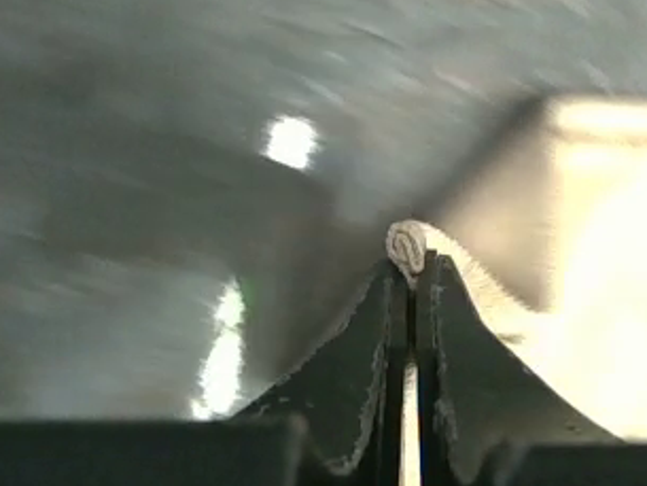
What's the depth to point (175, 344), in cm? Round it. 16
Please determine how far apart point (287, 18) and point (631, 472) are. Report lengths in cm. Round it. 13
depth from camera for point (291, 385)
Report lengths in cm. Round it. 9
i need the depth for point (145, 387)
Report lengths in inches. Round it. 6
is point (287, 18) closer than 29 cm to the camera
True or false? true
